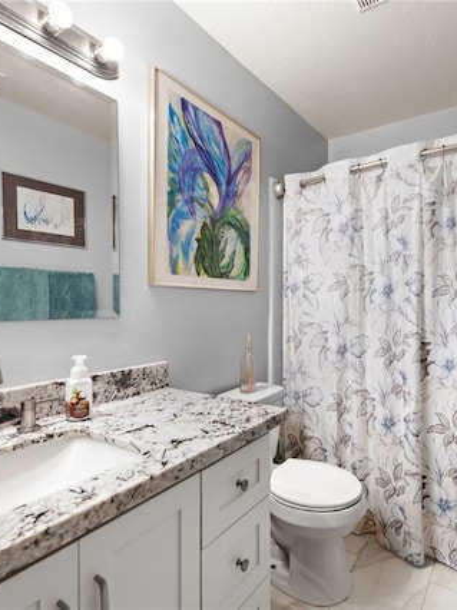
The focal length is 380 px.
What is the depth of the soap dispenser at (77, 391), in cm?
106.5
